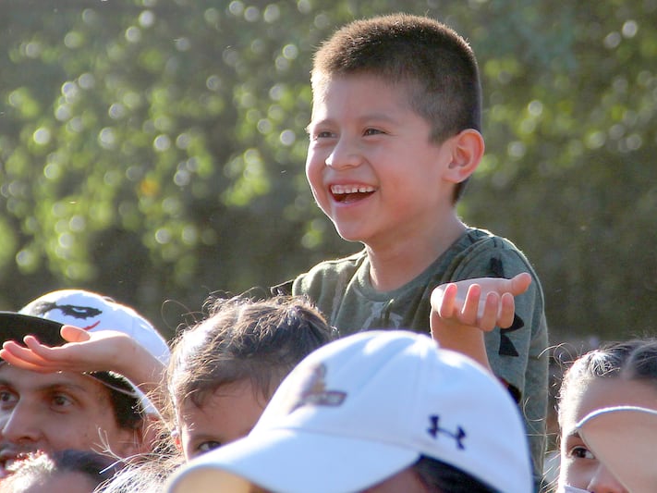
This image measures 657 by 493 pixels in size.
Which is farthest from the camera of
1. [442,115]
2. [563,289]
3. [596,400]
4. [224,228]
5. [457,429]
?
[224,228]

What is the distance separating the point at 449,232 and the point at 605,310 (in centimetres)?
1132

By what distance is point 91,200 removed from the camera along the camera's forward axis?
69.9 ft

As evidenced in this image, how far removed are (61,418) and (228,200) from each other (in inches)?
539

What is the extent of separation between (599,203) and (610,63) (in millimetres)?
1158

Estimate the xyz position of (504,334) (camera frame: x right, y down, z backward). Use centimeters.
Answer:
(39, 19, -569)

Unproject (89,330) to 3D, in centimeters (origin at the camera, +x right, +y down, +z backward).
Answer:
(-64, 23, -689)

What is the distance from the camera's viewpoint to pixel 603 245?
1744cm

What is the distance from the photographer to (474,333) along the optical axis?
4.84 metres

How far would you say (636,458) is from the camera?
16.1 ft

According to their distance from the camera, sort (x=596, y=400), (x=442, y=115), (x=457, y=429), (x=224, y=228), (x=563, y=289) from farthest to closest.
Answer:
(x=224, y=228) > (x=563, y=289) > (x=442, y=115) > (x=596, y=400) > (x=457, y=429)

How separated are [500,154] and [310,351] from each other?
13667 mm

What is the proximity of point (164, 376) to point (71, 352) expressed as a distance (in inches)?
17.7

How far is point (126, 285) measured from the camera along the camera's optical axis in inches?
854

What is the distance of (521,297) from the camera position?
5.91 m

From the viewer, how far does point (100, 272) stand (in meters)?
21.9

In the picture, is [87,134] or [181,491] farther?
[87,134]

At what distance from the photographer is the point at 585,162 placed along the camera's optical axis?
711 inches

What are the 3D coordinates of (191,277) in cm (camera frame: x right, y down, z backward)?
(-112, 25, -2112)

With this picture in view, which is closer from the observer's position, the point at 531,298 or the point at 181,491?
the point at 181,491

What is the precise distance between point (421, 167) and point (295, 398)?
127 inches

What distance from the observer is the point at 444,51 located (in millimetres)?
7063
